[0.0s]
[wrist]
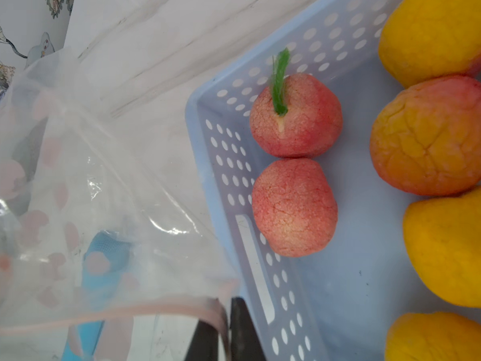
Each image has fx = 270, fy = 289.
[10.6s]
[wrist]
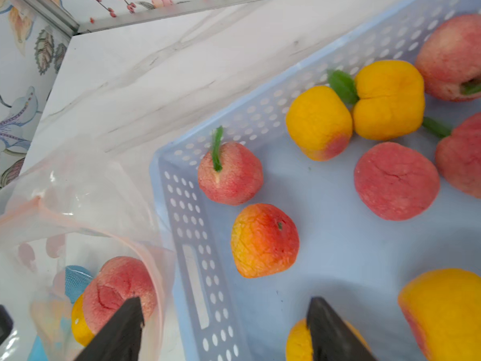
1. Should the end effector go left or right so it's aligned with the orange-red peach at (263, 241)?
Right.
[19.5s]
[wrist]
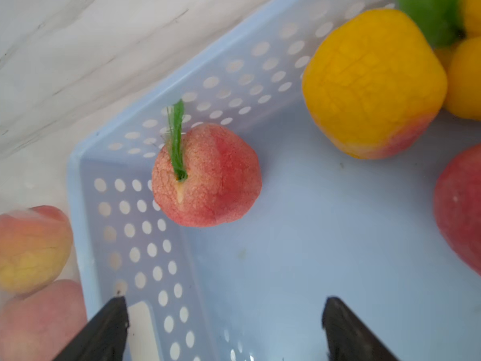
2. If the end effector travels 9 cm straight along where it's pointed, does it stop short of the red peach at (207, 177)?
Nope.
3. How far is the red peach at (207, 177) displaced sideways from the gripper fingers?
0.9 cm left.
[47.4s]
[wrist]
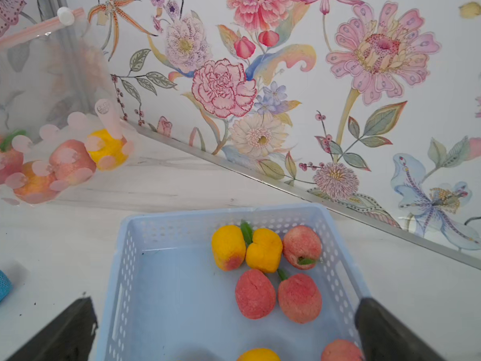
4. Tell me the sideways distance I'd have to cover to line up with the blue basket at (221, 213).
0.4 cm left.
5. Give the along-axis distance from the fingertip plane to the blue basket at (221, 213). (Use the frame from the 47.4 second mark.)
About 29.6 cm.
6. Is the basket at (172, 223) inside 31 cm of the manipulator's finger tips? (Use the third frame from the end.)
Yep.
